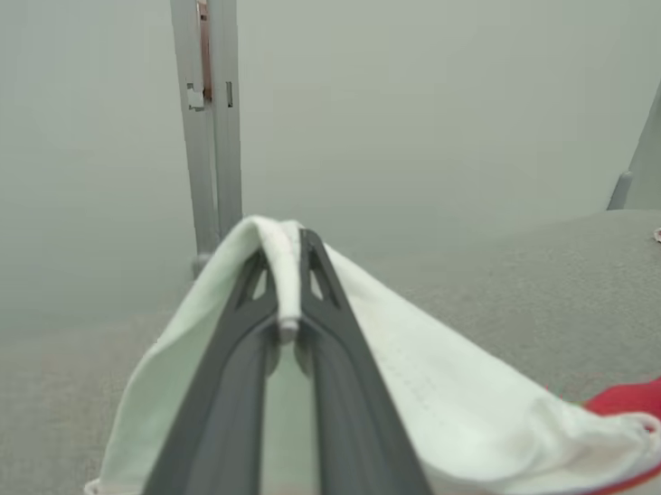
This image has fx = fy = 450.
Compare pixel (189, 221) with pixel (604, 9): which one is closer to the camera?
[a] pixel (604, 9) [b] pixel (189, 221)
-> [b]
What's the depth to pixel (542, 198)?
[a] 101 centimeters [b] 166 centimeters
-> [a]
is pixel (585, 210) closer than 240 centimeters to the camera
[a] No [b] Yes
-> [b]
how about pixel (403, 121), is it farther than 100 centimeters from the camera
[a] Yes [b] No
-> [b]
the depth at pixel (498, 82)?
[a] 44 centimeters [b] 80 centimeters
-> [b]
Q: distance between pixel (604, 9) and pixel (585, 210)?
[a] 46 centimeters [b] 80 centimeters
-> [a]
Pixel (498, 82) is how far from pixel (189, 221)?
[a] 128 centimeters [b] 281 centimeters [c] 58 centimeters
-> [c]
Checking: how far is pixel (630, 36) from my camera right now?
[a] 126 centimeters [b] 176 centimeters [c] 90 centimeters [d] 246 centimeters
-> [c]
